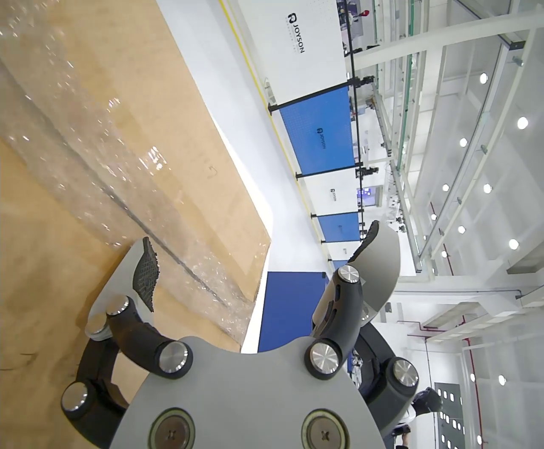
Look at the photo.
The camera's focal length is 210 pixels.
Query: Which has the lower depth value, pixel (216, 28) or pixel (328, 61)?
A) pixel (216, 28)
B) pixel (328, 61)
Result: A) pixel (216, 28)
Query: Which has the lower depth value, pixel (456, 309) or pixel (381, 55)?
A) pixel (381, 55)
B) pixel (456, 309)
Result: A) pixel (381, 55)
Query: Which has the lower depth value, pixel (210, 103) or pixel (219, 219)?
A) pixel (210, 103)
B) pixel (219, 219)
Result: B) pixel (219, 219)
